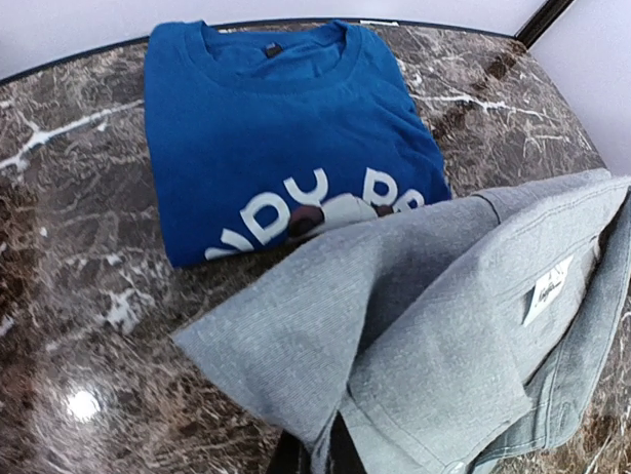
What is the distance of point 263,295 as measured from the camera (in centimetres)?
8.5

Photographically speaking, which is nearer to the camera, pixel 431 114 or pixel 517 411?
pixel 517 411

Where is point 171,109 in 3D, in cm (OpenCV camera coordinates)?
(-10.5, -9.4, 23.1)

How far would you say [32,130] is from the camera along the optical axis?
0.704 feet

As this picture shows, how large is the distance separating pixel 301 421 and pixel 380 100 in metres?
0.277

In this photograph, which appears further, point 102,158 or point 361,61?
point 361,61

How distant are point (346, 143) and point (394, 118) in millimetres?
64

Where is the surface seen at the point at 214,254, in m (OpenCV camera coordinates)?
(-0.061, 0.011, 0.208)

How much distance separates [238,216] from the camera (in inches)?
8.32

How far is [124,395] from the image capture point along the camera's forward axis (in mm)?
178

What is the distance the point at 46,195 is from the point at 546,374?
1.187ft

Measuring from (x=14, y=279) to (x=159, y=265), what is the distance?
0.110 metres

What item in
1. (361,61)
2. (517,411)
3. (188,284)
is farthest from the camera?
(361,61)

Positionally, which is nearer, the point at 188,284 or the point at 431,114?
the point at 188,284

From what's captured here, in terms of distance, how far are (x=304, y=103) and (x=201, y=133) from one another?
0.081m

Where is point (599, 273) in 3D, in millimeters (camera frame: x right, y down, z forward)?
(194, 24, 185)

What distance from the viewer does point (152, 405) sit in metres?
0.181

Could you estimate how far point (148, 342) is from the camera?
195 mm

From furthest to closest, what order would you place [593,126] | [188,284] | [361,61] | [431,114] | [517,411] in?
1. [593,126]
2. [431,114]
3. [361,61]
4. [188,284]
5. [517,411]

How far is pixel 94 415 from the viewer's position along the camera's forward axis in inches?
6.58

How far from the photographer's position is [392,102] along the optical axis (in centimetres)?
29.5

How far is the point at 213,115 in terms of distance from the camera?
23.5cm

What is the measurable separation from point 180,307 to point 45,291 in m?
0.096
